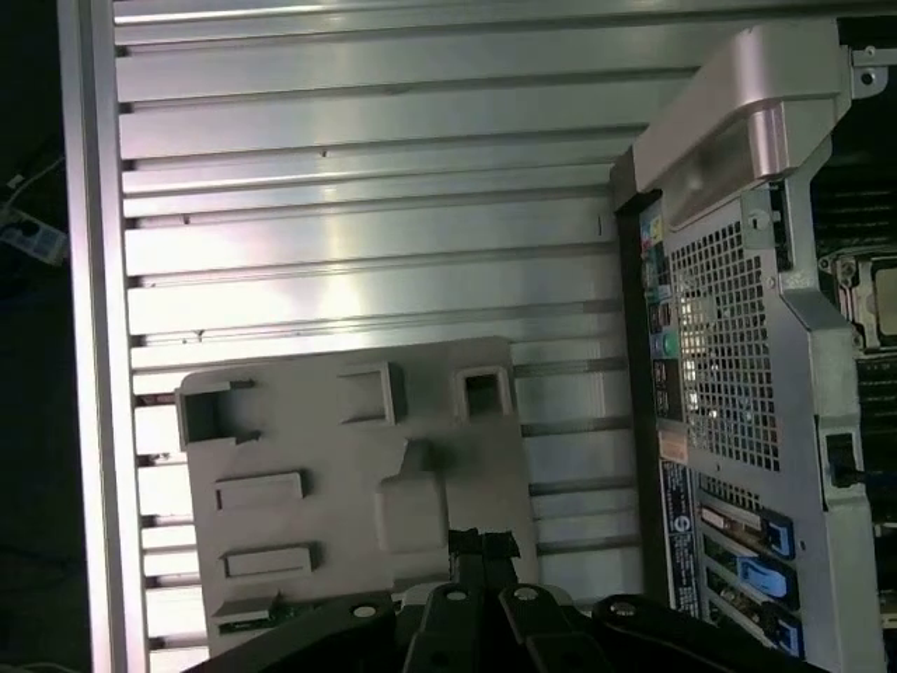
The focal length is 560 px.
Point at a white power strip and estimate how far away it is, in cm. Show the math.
Pixel: (48, 244)
Edge pixels: (28, 254), (43, 223)
Size in the image = √((43 - 28)² + (254 - 223)²) = 34 px
Actual size ≈ 7.3 cm
Depth = focal length · actual size / size in the image = 560 · 7.3 / 34 = 120.2 cm
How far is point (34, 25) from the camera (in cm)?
120.6
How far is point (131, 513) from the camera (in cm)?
36.1
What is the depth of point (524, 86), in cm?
37.7
